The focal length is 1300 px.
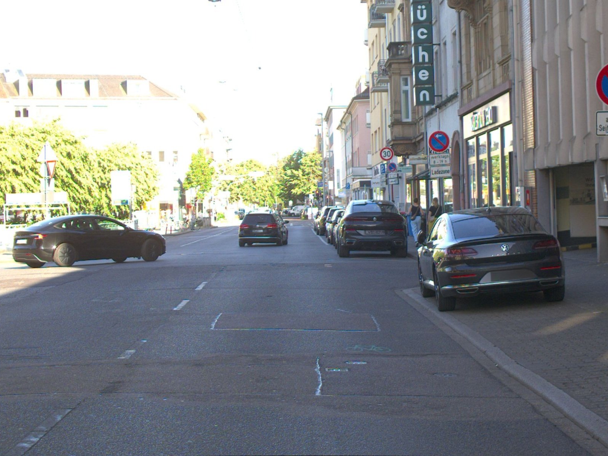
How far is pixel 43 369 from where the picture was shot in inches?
499

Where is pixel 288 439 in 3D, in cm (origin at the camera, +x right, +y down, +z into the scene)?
(-11, 141, 875)

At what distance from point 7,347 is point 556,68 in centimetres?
1954

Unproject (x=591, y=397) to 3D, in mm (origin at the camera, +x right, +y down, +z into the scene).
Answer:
(2340, 1373, 10619)

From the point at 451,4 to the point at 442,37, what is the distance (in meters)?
1.37

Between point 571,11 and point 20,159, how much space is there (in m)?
53.1

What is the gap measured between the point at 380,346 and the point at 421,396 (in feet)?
13.0

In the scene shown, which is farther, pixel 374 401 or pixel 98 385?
pixel 98 385

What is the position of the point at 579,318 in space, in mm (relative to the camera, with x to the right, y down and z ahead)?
(3540, 1159, 16741)

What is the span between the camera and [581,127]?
2866 centimetres

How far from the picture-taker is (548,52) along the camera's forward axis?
31.3 metres

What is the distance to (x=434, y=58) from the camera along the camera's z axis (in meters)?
50.8

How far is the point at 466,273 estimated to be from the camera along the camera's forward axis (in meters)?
18.0

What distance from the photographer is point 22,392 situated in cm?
1104

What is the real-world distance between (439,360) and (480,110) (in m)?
29.9

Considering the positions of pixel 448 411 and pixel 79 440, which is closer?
pixel 79 440

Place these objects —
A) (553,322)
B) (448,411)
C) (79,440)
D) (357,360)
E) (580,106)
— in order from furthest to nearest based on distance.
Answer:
(580,106) > (553,322) > (357,360) > (448,411) > (79,440)

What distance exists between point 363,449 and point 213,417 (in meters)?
1.64

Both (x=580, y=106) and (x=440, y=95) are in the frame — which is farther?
(x=440, y=95)

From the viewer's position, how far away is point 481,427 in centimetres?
936

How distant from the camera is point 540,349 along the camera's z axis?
45.6 feet

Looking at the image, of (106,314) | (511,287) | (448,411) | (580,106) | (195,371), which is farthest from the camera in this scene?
(580,106)

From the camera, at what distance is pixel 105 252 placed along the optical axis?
121ft
